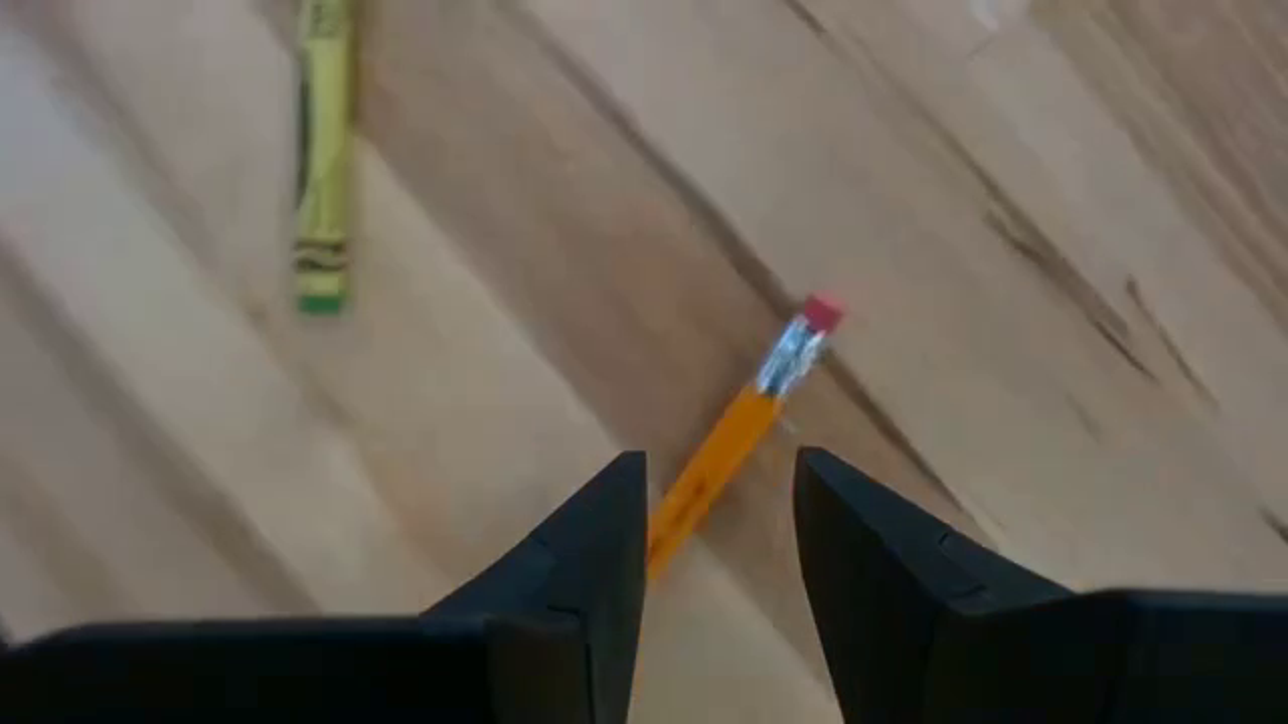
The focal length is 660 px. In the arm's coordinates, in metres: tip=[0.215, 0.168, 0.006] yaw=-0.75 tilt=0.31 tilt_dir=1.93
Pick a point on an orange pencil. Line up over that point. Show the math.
Orange pencil: at (725, 443)
Spot straight below the gripper: (734, 447)
Error right in the image ≈ -0.001 m
Error up in the image ≈ 0.000 m
Image right, in the arm's axes = (cos(yaw), sin(yaw)) = (cos(-0.75), sin(-0.75)) = (0.732, -0.682)
Image up, in the arm's axes = (-sin(yaw), cos(yaw)) = (0.682, 0.732)
Move = error right * image right + error up * image up = -0.001 * (0.732, -0.682) + 0.000 * (0.682, 0.732) = (-0.001, 0.001) m
New position = tip + move = (0.215, 0.168) + (-0.001, 0.001) = (0.214, 0.169) m
Length of the move = sqrt((-0.001)^2 + 0.001^2) = 0.001 m
Lined up before the move (within 0.02 m)? 0.001 < 0.02, so yes
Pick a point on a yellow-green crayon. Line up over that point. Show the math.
Yellow-green crayon: at (320, 161)
Spot straight below the gripper: (734, 447)
Error right in the image ≈ -0.084 m
Error up in the image ≈ 0.053 m
Image right, in the arm's axes = (cos(yaw), sin(yaw)) = (cos(-0.75), sin(-0.75)) = (0.732, -0.682)
Image up, in the arm's axes = (-sin(yaw), cos(yaw)) = (0.682, 0.732)
Move = error right * image right + error up * image up = -0.084 * (0.732, -0.682) + 0.053 * (0.682, 0.732) = (-0.025, 0.096) m
New position = tip + move = (0.215, 0.168) + (-0.025, 0.096) = (0.190, 0.264) m
Length of the move = sqrt((-0.025)^2 + 0.096^2) = 0.099 m
Lined up before the move (within 0.02 m)? 0.099 >= 0.02, so no
